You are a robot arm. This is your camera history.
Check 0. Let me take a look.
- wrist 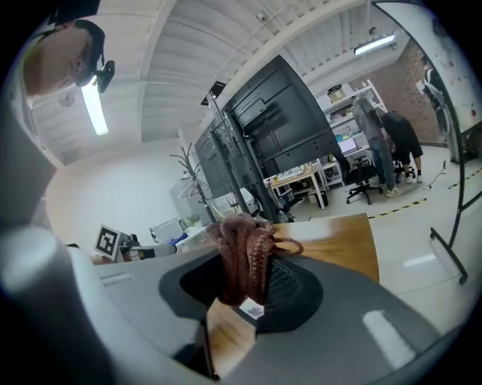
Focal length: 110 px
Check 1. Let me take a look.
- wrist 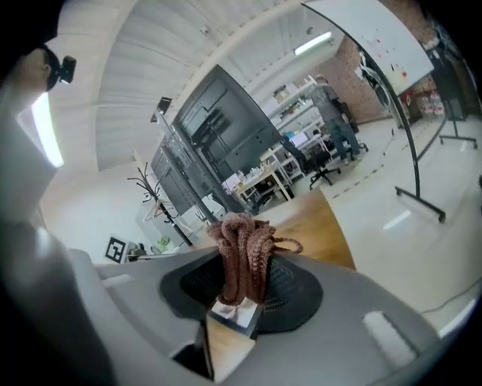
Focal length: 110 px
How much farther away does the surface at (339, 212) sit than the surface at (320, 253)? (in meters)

The surface at (339, 212) sits 0.9 m further back.

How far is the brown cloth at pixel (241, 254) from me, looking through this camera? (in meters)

I'd say 0.1 m.

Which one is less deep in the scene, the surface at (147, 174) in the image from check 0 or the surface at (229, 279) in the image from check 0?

The surface at (229, 279) in the image from check 0, it seems.

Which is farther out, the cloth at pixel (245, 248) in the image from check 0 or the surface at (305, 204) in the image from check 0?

The more distant is the surface at (305, 204) in the image from check 0.

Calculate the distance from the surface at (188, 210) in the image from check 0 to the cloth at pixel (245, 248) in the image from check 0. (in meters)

~1.8 m

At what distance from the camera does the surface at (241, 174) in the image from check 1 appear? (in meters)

The camera is 3.1 m from the surface at (241, 174) in the image from check 1.

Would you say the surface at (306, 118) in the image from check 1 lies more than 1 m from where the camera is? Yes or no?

Yes.

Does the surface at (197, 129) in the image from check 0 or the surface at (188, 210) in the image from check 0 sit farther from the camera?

The more distant is the surface at (197, 129) in the image from check 0.

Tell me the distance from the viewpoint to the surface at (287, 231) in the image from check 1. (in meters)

Roughly 0.3 m.

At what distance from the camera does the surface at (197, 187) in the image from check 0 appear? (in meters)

1.2 m.

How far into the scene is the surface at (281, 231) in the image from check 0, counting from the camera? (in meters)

0.5 m or so.

